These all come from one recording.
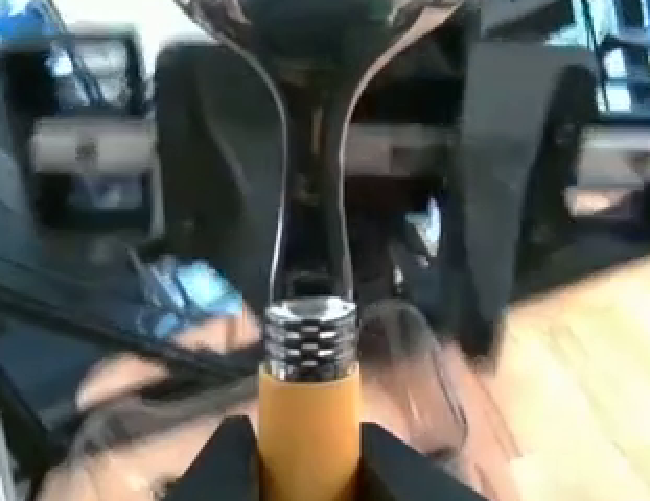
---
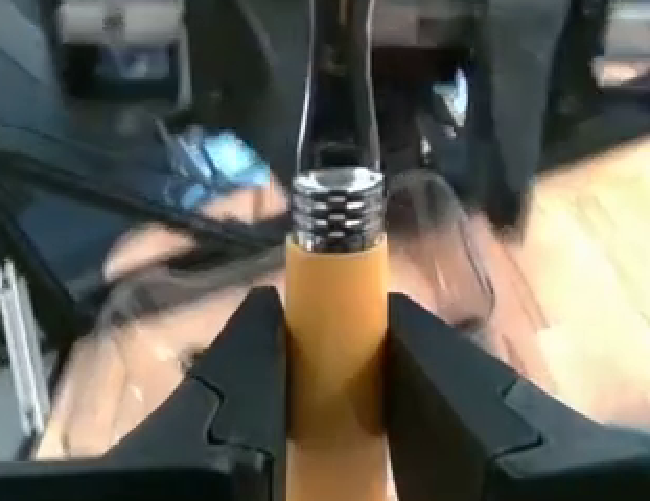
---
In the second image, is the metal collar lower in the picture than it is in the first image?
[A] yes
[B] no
[B]

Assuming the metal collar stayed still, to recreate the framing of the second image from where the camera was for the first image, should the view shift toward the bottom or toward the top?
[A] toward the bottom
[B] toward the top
[A]

